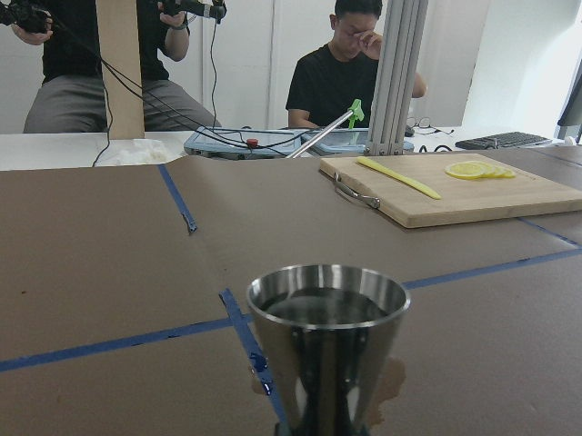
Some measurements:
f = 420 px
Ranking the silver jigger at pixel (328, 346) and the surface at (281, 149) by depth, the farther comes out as the surface at (281, 149).
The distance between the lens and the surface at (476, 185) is 60.2 cm.
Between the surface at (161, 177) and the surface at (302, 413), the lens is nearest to the surface at (302, 413).
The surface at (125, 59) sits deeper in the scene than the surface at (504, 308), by 75.2 cm.
